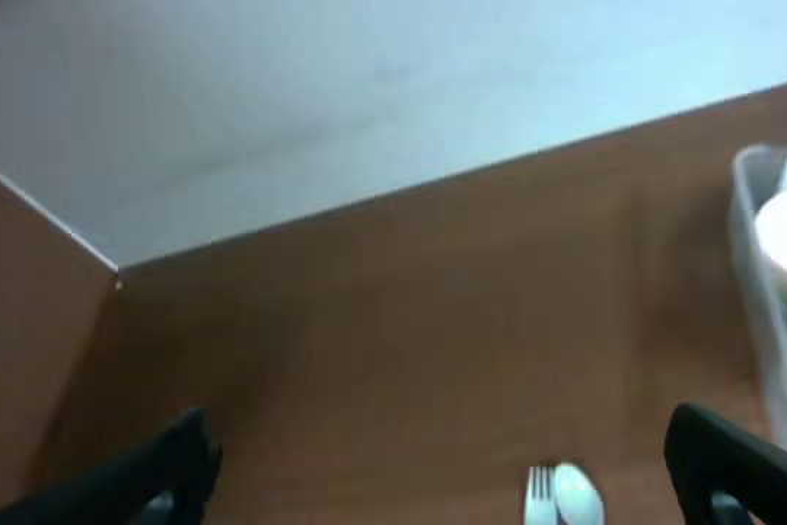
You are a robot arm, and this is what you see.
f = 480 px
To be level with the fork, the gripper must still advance 8 inches.
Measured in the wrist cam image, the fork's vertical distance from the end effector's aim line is 11 inches down.
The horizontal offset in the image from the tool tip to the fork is 3 inches right.
